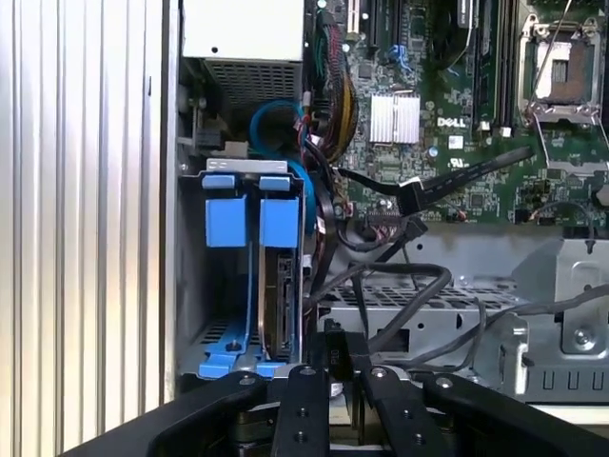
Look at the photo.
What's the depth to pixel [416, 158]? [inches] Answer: 13.5 in.
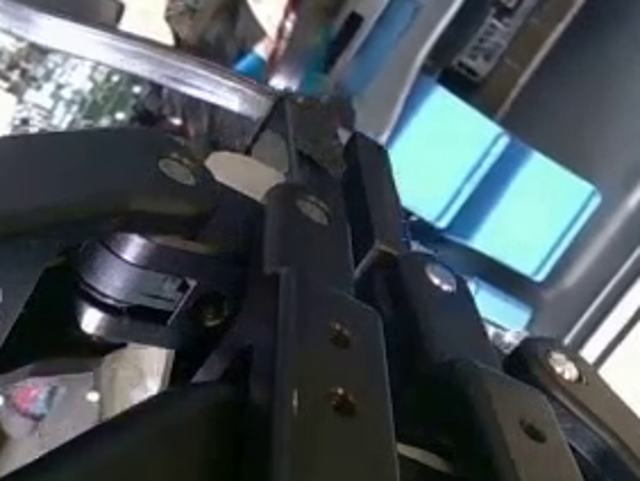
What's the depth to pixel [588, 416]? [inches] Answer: 4.3 in.
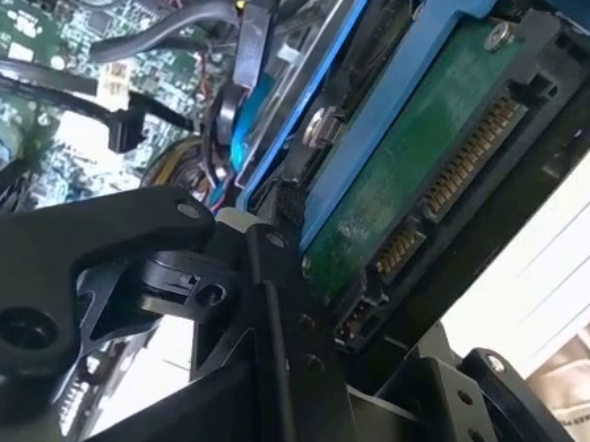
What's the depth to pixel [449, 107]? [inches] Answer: 4.0 in.
